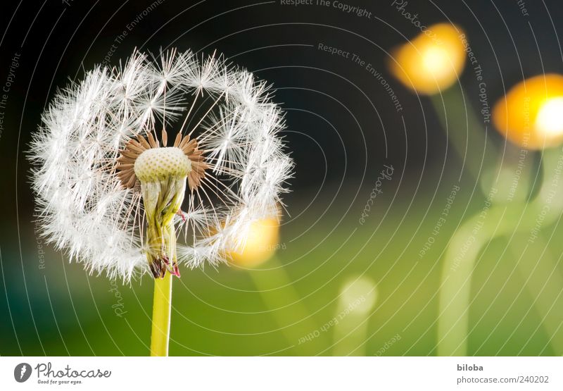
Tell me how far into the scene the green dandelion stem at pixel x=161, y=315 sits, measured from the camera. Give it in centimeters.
It's about 13 cm away.
